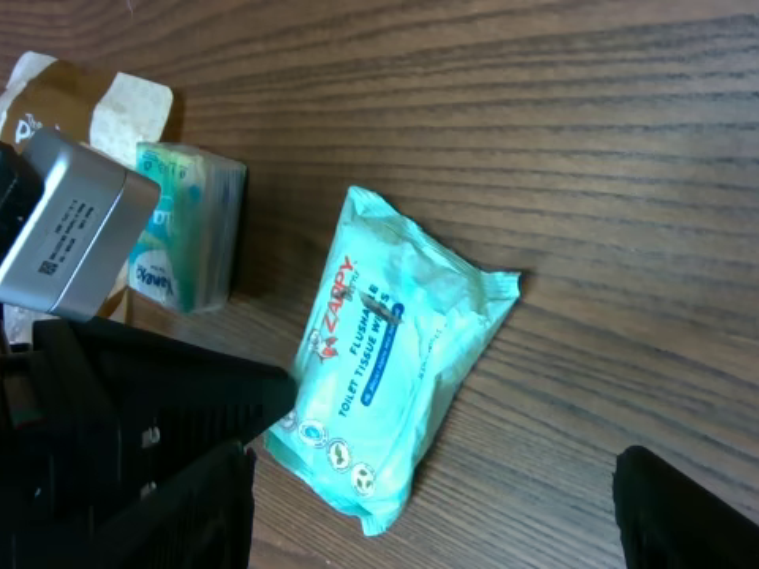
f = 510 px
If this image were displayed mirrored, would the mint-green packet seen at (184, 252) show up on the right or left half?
right
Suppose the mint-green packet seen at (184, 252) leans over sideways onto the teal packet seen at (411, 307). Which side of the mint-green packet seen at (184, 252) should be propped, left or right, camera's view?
right
